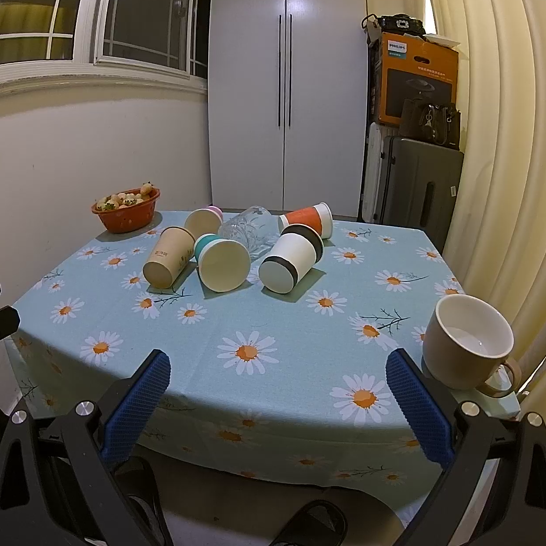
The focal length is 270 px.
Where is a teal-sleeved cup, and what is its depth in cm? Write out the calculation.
Position in the image: (219, 263)
Edge pixels: (210, 289), (228, 239)
Size in the image = √((228 - 210)² + (289 - 239)²) = 53 px
Physical size ≈ 7.4 cm
Depth = focal length · physical size / size in the image = 270 · 7.4 / 53 = 37.7 cm
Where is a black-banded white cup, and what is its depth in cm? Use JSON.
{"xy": [292, 261], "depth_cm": 35.8}
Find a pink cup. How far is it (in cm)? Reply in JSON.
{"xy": [204, 220], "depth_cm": 48.0}
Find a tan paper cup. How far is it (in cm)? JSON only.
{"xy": [167, 261], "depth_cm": 36.7}
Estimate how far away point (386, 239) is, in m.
0.545
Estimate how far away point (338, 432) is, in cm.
21.7
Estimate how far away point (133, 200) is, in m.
0.555
